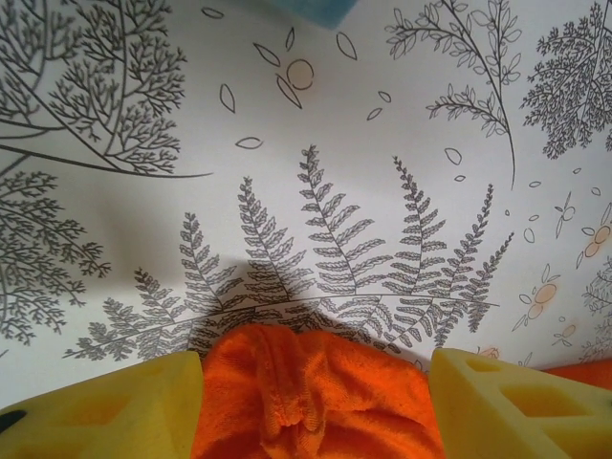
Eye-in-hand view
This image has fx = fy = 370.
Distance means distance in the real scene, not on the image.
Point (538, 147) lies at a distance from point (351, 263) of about 81mm.
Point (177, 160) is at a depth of 93mm.
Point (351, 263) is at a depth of 126mm.
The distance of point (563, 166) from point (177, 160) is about 141mm.
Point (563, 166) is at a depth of 143mm.
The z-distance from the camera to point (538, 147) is 134mm.
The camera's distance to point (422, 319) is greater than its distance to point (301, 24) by 61mm.
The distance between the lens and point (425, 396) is 159mm.
